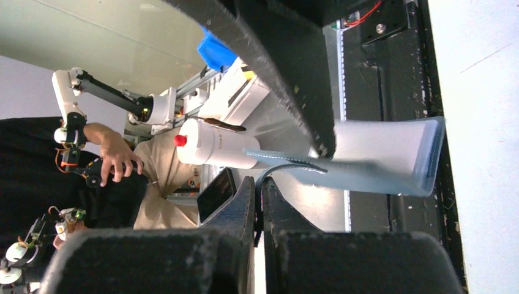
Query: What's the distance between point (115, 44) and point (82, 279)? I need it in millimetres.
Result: 1728 millimetres
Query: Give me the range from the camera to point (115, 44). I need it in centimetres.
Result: 145 centimetres
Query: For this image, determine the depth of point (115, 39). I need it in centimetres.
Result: 142 centimetres
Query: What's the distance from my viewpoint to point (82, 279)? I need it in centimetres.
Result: 3 centimetres
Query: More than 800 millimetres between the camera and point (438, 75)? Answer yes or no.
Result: No
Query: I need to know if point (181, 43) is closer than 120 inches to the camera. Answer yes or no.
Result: Yes
